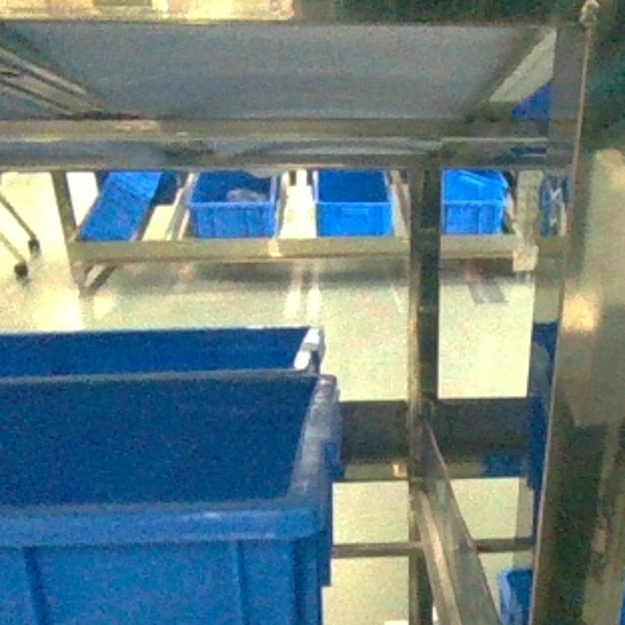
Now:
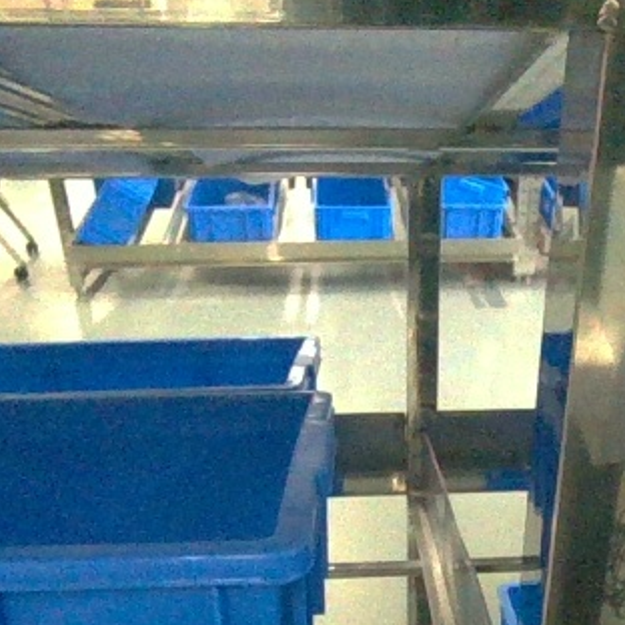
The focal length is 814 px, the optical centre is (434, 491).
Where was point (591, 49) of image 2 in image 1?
[575, 43]
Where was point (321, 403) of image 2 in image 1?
[327, 385]
